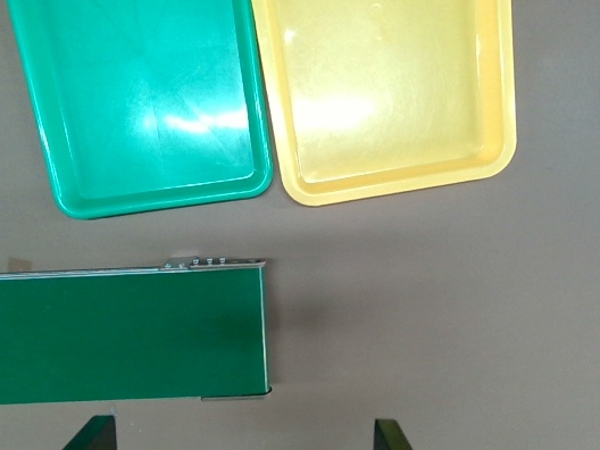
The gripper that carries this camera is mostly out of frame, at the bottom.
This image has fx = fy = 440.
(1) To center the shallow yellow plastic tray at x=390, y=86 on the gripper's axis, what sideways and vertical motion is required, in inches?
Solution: Move the gripper 5.6 in right and 8.9 in up.
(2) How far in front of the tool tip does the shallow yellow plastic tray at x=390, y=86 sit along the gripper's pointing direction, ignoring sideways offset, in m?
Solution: The shallow yellow plastic tray at x=390, y=86: 0.357 m.
